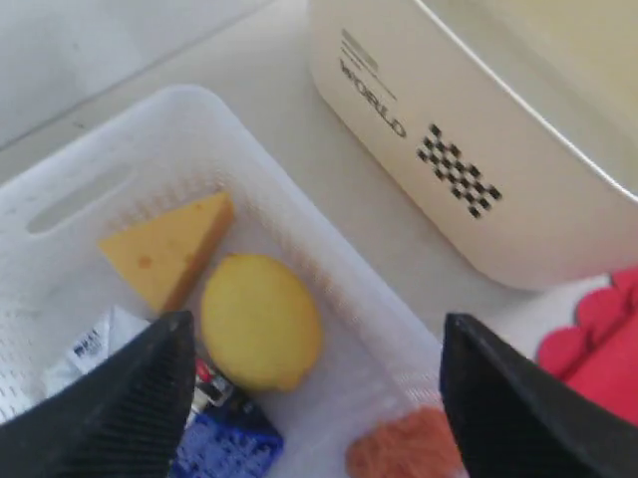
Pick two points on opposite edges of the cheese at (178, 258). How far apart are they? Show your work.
True size ≈ 4.2 cm
Endpoints: (162, 214), (190, 289)
Size in the image = √((190 − 162)² + (289 − 214)²) = 80 px
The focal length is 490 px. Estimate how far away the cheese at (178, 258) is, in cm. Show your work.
Distance = focal length × true size ÷ size in the image = 490 × 4.2 ÷ 80 = 25.7 cm
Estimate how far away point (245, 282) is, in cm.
22.5
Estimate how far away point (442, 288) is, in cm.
28.2
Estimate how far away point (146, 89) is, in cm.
31.9
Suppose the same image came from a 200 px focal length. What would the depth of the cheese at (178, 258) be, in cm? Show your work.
Distance = focal length × true size ÷ size in the image = 200 × 4.2 ÷ 80 = 10.5 cm
